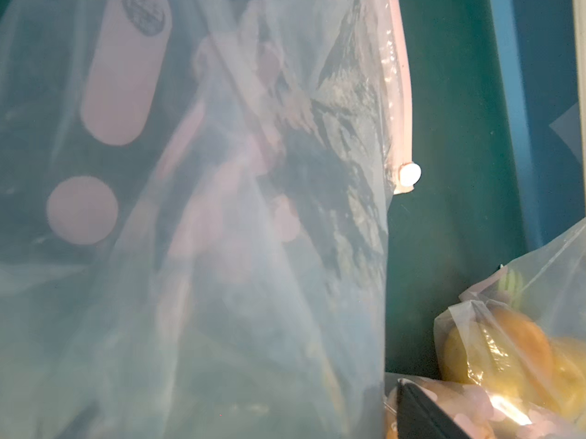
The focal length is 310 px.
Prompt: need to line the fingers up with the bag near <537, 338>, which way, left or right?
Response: right

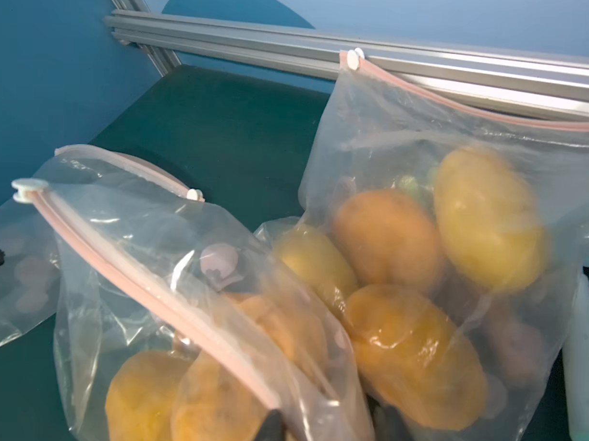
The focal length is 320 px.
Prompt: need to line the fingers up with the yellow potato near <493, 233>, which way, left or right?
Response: right

